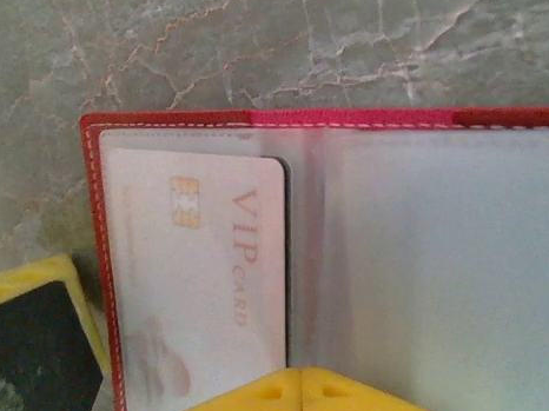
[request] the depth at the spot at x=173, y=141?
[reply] 4.4in.
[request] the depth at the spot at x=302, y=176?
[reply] 3.7in.
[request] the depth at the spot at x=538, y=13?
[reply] 2.6in.
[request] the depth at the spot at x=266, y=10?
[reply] 3.7in.
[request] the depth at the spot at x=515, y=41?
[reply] 2.7in.
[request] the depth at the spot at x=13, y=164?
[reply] 6.8in.
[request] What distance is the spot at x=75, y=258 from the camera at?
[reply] 6.2in.
